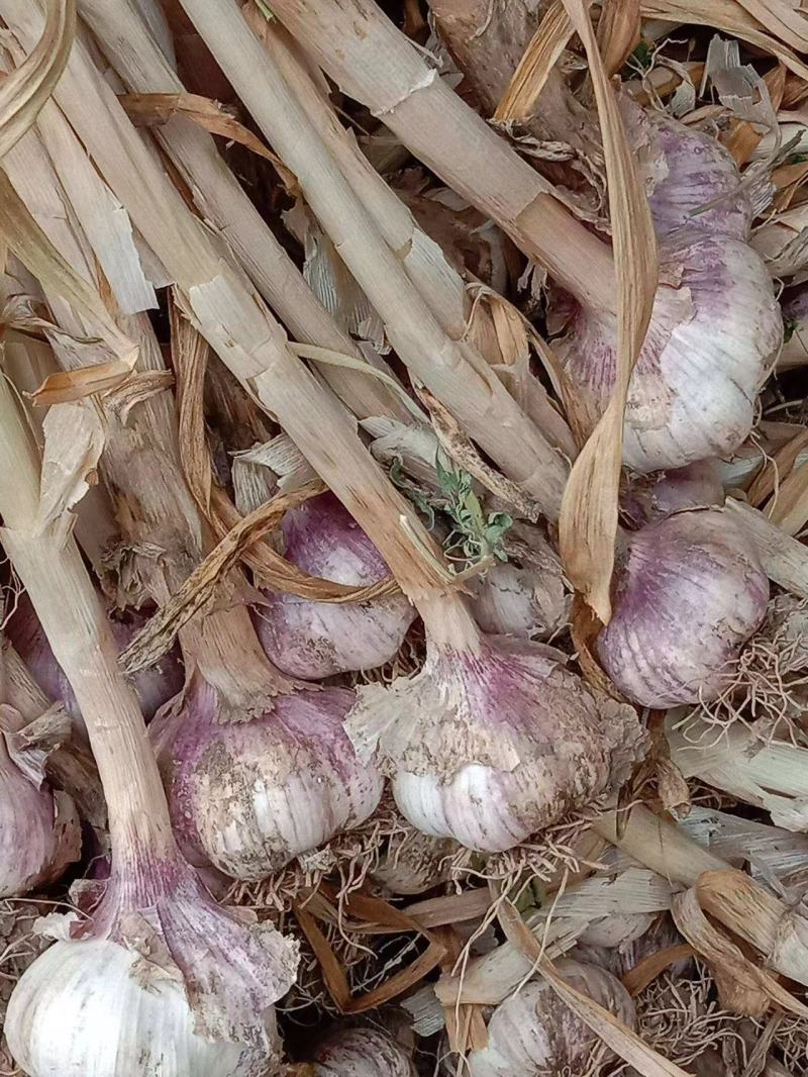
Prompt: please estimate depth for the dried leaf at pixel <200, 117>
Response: Maybe 33.4 centimeters.

